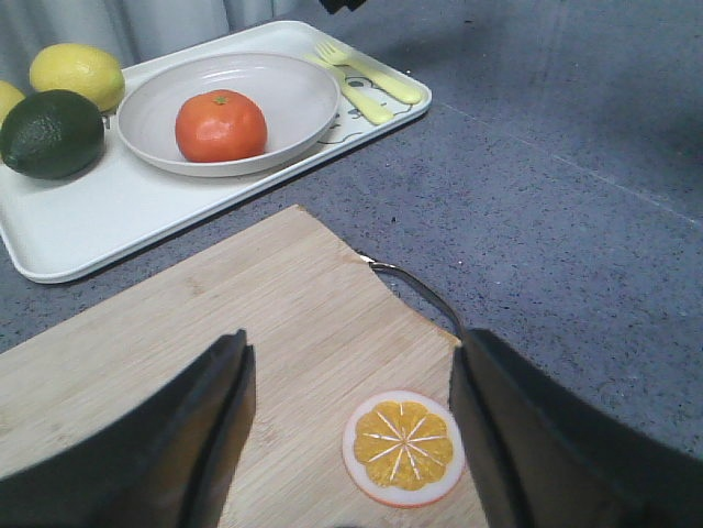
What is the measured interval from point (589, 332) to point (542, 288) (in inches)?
1.58

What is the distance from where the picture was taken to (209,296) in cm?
33.8

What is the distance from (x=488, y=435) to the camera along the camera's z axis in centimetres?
9.8

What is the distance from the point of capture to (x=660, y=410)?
0.286 meters

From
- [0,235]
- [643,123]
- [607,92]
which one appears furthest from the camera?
[607,92]

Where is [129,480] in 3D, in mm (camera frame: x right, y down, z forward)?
(-27, 29, 66)

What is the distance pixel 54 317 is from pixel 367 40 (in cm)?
46.1

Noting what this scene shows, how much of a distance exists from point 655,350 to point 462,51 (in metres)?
0.408

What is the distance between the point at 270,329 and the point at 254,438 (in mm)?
67

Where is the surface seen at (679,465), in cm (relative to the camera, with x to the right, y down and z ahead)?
(4.1, 2.8, 6.7)

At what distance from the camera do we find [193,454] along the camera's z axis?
85mm

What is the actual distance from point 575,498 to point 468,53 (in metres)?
0.596

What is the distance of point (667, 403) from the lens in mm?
290

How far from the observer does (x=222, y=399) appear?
99mm

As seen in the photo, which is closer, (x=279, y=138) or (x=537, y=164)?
(x=537, y=164)

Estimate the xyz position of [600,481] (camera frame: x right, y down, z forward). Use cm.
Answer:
(2.9, 2.8, 6.4)

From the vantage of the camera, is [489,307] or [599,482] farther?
[489,307]

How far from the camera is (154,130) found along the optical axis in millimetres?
509

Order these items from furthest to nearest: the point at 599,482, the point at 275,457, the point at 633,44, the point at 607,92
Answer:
the point at 633,44, the point at 607,92, the point at 275,457, the point at 599,482

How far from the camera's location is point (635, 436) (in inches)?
2.92

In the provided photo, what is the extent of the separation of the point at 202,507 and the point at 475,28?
661mm

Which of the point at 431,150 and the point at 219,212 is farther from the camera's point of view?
the point at 431,150

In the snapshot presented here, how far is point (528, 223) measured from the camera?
396 millimetres
